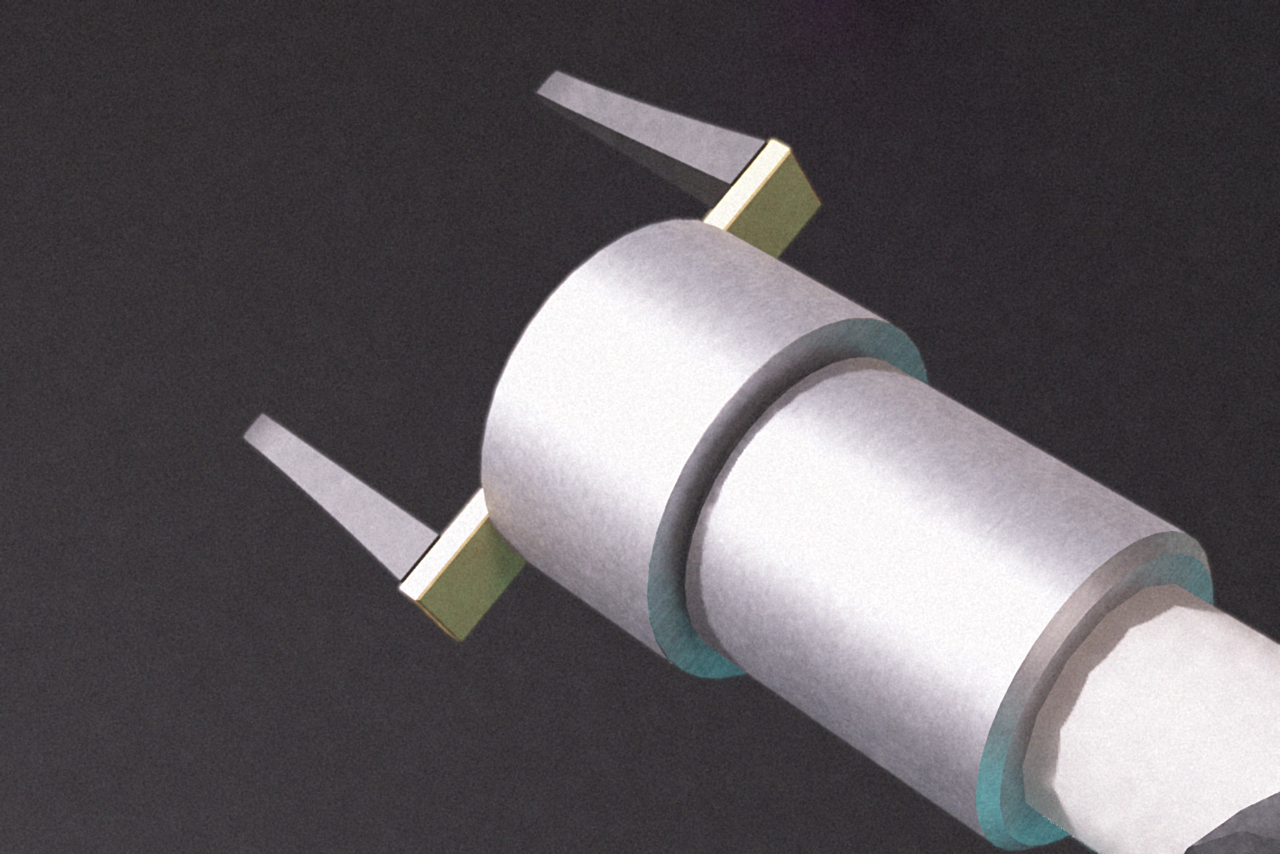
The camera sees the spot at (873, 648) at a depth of 0.5 m.
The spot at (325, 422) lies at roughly 2.0 m from the camera.
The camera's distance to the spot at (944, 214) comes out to 2.3 m.
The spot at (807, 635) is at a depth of 0.5 m.
